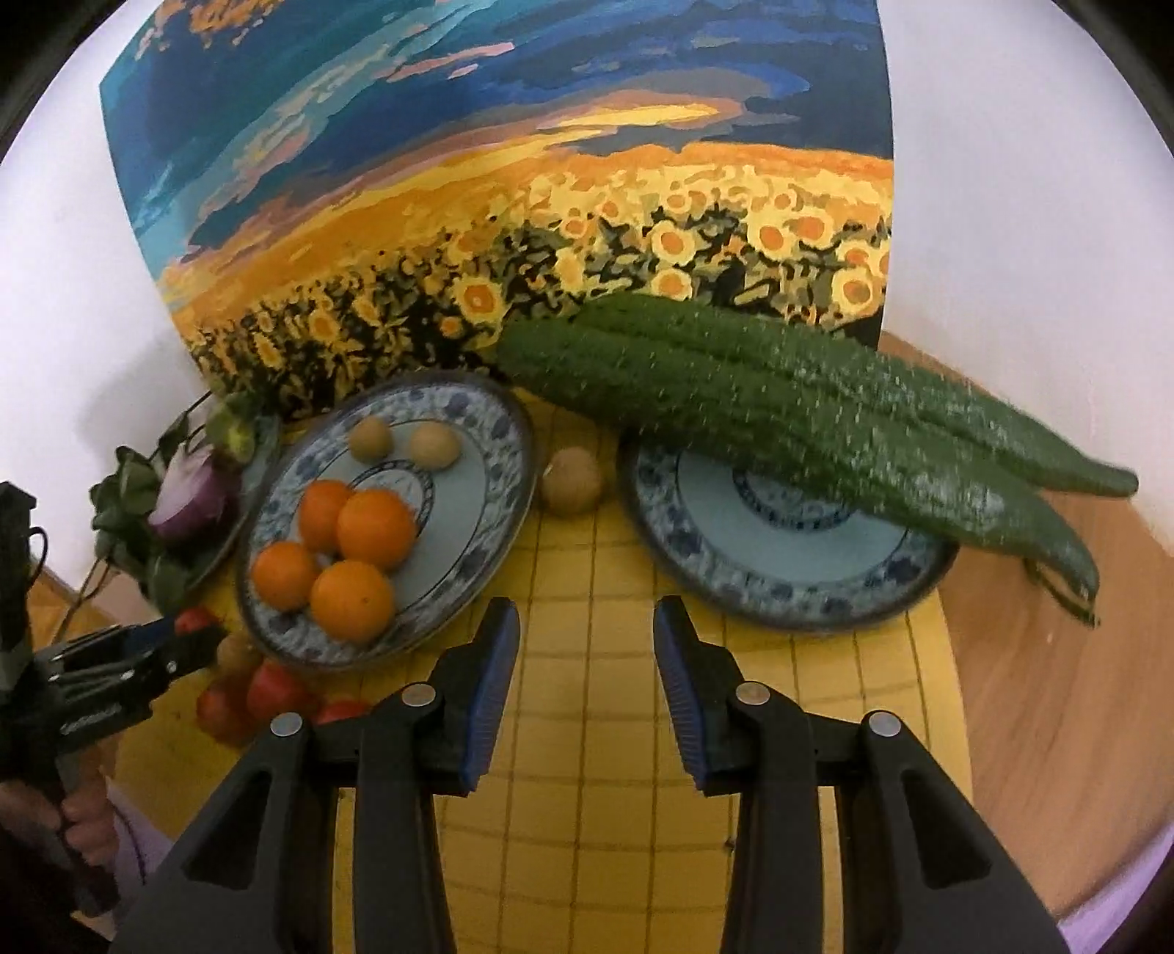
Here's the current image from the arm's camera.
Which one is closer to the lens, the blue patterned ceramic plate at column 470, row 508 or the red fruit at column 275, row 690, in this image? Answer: The red fruit
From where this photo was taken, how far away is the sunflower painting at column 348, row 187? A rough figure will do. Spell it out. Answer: Seventeen centimetres
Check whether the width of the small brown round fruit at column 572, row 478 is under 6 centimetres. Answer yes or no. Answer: Yes
